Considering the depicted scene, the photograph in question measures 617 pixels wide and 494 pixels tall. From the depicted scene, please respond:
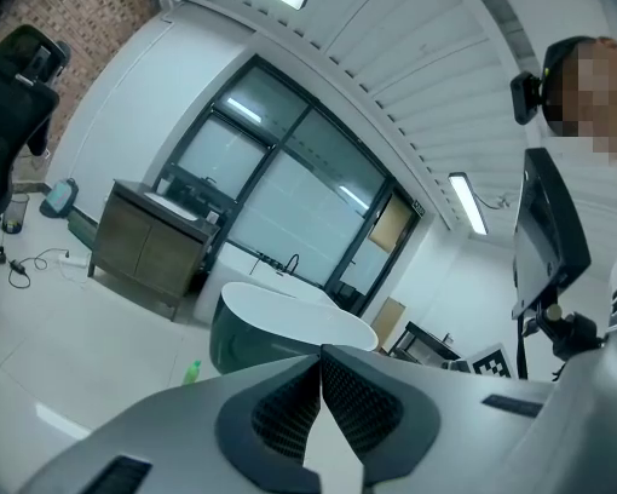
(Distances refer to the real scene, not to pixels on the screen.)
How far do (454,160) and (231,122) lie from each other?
2.637 m

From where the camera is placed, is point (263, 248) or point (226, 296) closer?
point (226, 296)

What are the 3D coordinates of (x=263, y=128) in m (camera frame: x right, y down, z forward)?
(-0.523, -1.341, 1.878)

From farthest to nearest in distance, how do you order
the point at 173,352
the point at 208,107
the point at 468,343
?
the point at 468,343 > the point at 208,107 > the point at 173,352

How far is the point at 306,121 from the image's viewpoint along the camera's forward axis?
6.682ft

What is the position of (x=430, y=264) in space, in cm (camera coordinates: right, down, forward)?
(214.6, 29.2, 284.0)

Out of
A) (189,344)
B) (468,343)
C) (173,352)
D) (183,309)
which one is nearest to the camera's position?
(173,352)

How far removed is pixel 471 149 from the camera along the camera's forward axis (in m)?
1.465

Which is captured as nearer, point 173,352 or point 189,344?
point 173,352

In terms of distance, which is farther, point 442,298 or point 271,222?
point 442,298

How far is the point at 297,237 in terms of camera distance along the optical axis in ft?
7.616

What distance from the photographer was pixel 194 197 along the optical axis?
181.0 cm

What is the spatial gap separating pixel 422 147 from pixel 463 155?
534 millimetres

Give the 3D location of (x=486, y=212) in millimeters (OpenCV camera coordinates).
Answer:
(2577, -547, 1976)

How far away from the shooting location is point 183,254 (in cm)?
107.7

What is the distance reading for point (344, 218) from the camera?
249.3 centimetres

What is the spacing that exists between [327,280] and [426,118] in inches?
94.55

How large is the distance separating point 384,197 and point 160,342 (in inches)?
117.68

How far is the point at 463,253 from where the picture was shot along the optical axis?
257.8 cm

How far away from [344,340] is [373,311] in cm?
158.7

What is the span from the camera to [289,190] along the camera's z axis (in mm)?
2160

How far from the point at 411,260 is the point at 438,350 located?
4.616 ft

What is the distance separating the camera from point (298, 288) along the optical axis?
221.5 cm
